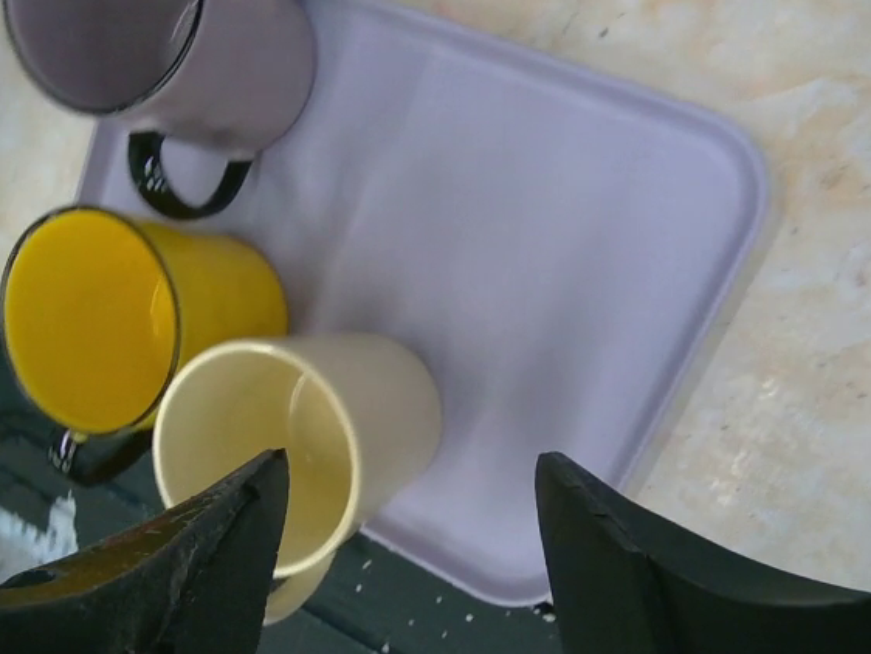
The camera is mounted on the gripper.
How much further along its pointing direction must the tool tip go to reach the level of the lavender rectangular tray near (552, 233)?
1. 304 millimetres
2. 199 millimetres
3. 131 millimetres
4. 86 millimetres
3. 131 millimetres
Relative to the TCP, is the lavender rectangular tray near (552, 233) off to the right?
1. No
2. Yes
2. Yes
